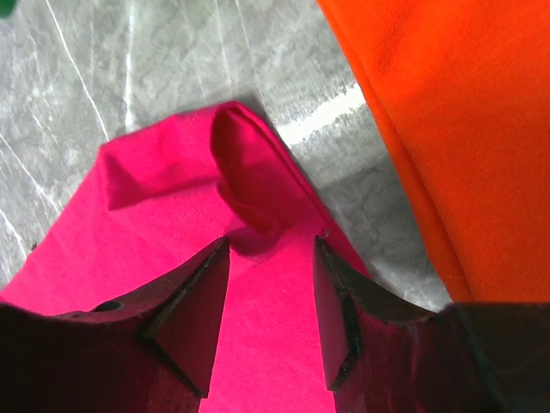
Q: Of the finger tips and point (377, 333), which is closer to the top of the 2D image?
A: The finger tips are nearer the top of the 2D image than point (377, 333).
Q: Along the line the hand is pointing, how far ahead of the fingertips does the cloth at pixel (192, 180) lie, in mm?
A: About 35 millimeters, forward only.
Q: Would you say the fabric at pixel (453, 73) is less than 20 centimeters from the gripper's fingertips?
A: Yes.
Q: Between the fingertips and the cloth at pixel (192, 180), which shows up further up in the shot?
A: In the shot, the cloth at pixel (192, 180) appears further up.
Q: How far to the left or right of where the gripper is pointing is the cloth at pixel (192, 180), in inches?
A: From here, 1.6 inches left.
